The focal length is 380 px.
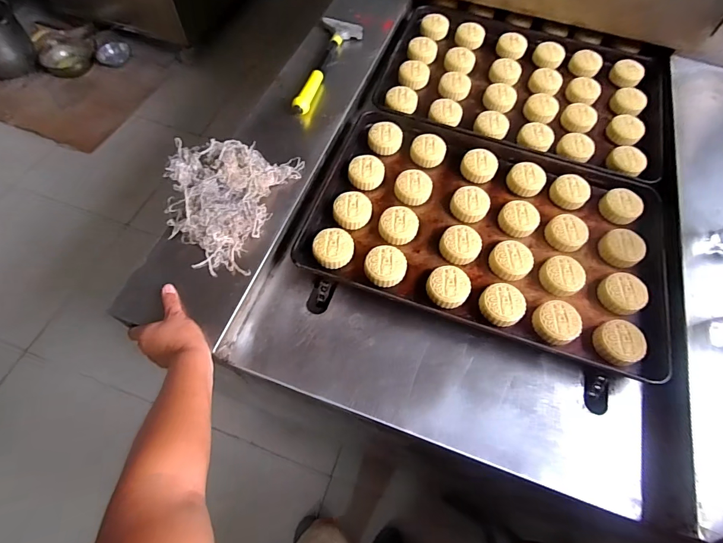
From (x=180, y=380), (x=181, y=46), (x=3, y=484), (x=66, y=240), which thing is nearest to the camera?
(x=180, y=380)

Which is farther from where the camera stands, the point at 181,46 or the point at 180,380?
the point at 181,46

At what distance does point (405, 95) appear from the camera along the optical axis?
0.804 m

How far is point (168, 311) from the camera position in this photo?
53.5 centimetres

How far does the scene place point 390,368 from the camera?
589mm

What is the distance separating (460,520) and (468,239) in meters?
0.925

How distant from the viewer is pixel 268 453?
1.282 meters

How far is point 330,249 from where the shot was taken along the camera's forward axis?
2.042ft

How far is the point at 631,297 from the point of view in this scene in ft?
1.996

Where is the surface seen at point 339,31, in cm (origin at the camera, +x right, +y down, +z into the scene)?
(-4.9, -53.8, 85.5)

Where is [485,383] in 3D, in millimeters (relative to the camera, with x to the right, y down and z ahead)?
(190, 172, 584)

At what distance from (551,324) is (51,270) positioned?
1.968m

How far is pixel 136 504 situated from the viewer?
0.281 m

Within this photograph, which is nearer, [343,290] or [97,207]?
[343,290]

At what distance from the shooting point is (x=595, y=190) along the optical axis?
721 mm

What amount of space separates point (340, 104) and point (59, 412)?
5.663ft

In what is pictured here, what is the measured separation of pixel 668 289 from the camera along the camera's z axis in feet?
2.019

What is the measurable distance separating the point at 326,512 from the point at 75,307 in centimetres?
130.7

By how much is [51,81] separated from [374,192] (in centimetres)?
231.1

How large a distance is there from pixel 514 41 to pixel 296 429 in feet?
4.264

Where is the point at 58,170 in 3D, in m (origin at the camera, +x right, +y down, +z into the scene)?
(-1.433, -0.476, 1.800)

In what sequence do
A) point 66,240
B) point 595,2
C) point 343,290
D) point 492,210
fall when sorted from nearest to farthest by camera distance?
point 343,290, point 492,210, point 595,2, point 66,240
